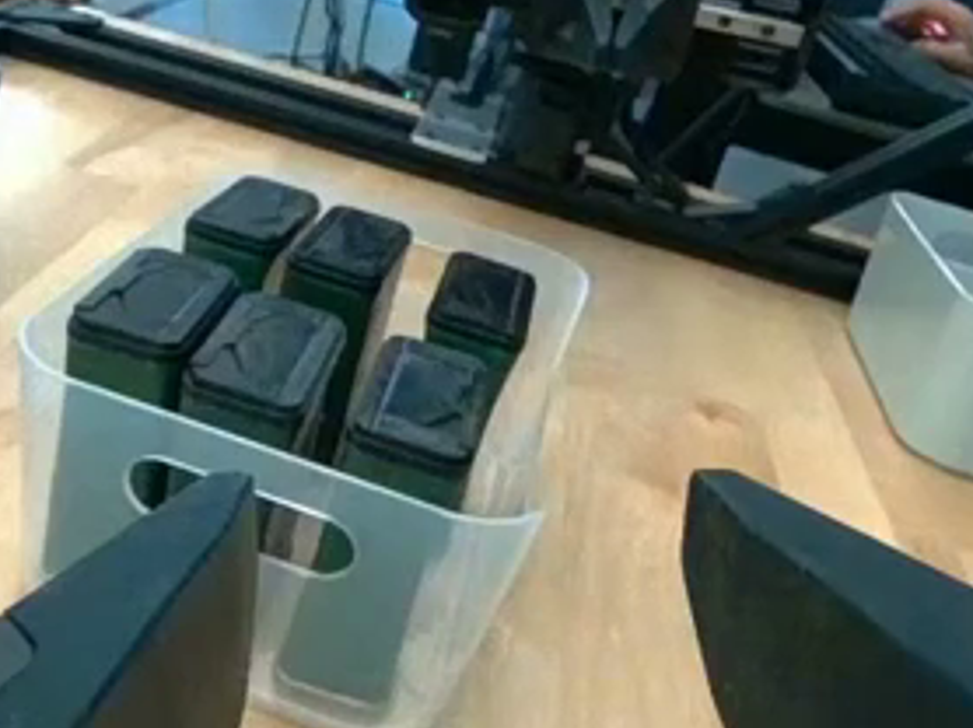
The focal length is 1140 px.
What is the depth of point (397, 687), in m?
0.291
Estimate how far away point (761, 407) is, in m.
0.544
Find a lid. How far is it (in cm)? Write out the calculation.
Position in the image: (148, 313)
Endpoints: (96, 288), (215, 318)
Apparent span = √((215 - 96)² + (318 - 288)²) = 123 px
Real span ≈ 3.2 cm
Depth = focal length × real span / apparent span = 1140 × 3.2 / 123 = 29.7 cm
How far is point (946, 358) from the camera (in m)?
0.530
